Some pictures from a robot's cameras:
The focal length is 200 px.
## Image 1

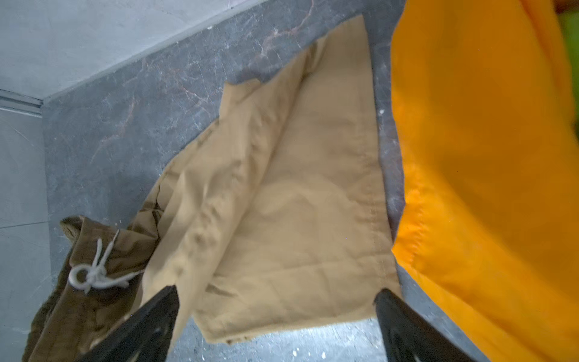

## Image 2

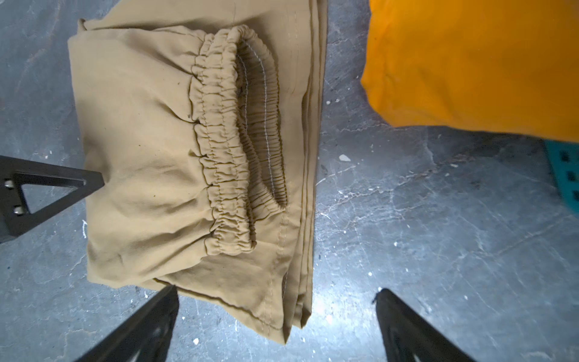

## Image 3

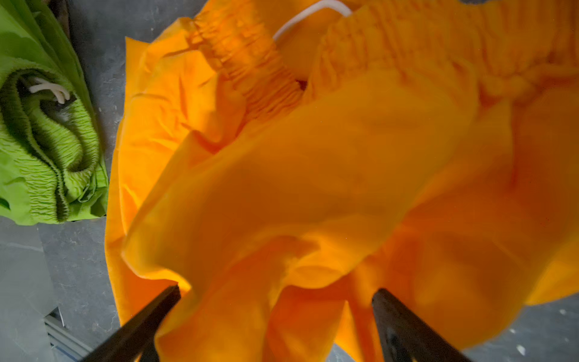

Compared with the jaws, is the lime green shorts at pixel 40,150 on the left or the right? left
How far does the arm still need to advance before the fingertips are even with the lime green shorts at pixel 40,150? 17.5 cm
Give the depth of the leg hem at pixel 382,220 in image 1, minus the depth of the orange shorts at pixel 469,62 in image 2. 12.3 cm
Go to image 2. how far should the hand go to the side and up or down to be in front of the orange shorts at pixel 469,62 8.6 cm to the right, then 9.1 cm up
